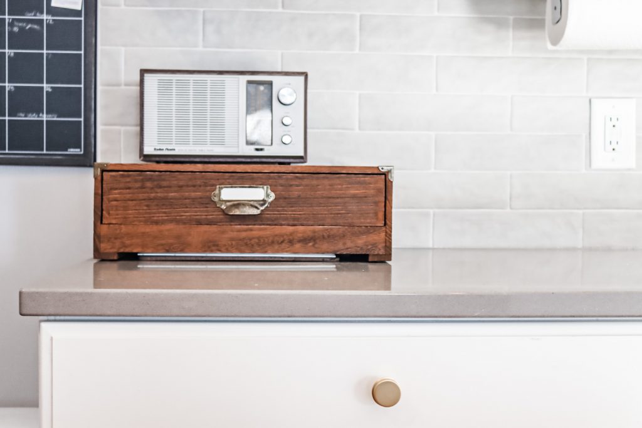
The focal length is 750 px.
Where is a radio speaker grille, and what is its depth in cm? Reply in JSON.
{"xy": [190, 113], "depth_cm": 108.6}
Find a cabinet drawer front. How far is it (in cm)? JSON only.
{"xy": [281, 210], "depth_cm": 99.8}
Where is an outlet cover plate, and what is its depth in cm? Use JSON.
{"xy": [623, 133], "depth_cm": 125.8}
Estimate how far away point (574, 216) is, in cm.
125.6
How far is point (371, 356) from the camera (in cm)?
78.7
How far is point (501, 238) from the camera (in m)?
1.25
